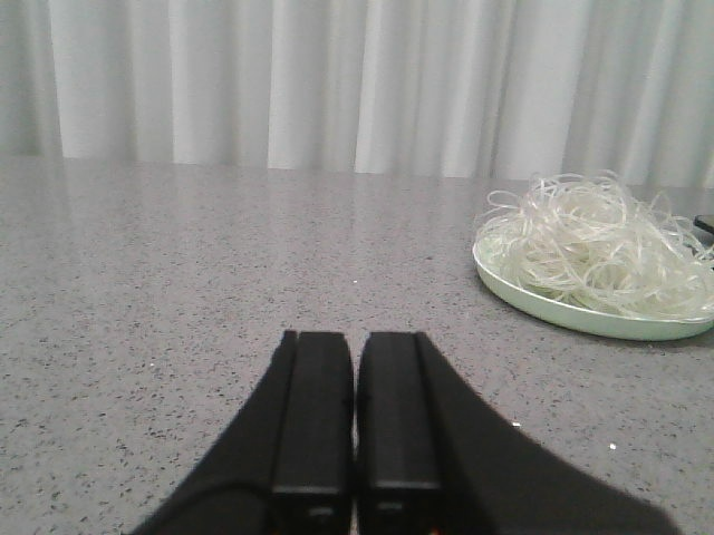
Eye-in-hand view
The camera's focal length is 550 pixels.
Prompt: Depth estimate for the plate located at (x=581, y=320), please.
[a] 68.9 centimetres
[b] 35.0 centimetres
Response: b

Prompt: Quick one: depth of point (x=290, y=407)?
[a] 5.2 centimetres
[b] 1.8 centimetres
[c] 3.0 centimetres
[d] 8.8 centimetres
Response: d

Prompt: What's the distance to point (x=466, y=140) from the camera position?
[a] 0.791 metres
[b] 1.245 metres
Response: a

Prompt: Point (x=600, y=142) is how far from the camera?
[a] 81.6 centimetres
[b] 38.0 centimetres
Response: a

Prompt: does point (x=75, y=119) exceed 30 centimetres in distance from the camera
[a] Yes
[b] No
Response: a

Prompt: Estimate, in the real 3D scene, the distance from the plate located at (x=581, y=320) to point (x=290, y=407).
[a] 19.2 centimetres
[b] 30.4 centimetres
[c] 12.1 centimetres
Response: b

